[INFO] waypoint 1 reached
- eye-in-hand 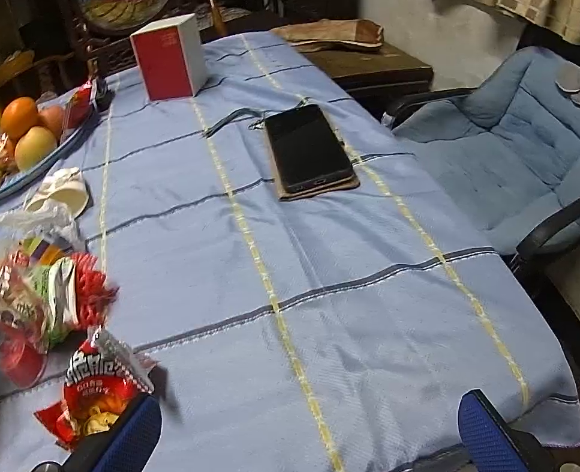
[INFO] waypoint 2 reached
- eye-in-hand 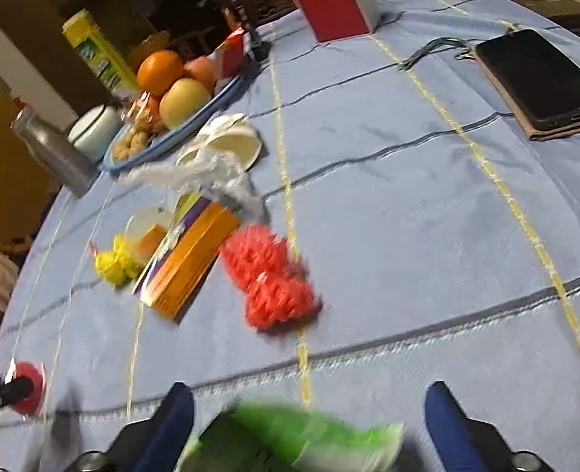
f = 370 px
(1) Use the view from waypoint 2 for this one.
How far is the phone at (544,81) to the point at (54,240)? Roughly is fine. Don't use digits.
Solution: seventy-three centimetres
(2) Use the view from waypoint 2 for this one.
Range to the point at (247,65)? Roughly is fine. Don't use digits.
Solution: fifty-five centimetres
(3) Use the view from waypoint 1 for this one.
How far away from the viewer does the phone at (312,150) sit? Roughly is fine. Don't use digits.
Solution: forty-two centimetres
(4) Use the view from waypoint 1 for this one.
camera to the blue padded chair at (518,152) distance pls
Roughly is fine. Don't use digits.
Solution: eighty-six centimetres
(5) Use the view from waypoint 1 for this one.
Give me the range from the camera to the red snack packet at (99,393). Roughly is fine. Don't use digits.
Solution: twenty-two centimetres
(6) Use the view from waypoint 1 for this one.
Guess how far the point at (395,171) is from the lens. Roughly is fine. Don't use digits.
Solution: forty centimetres
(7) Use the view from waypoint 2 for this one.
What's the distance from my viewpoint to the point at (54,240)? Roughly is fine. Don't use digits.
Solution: fifty-seven centimetres
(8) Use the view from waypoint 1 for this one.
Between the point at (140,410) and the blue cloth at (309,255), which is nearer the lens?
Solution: the point at (140,410)
